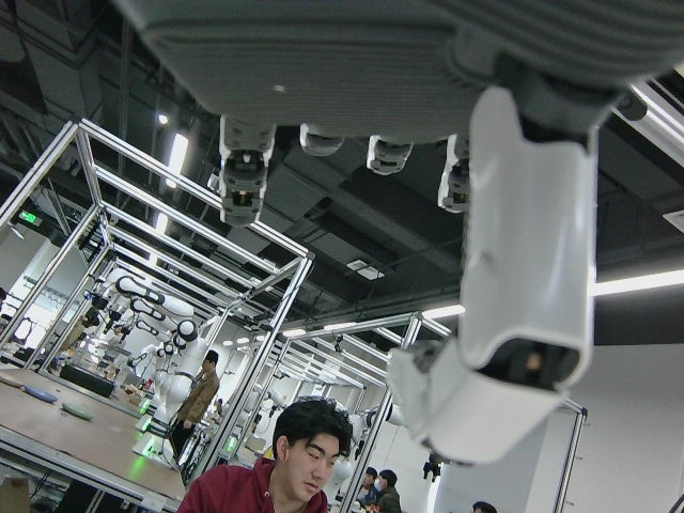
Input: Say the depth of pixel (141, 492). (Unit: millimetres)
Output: ~1912 mm
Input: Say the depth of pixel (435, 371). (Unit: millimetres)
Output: ~97 mm
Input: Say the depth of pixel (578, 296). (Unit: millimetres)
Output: ~80 mm
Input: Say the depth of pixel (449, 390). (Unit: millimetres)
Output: ~92 mm
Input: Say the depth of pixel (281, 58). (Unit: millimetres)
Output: ~87 mm
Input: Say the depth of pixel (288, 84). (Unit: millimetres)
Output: ~94 mm
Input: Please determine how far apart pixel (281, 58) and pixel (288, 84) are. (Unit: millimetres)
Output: ~8 mm
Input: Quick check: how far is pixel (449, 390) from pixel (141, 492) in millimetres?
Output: ~2184 mm
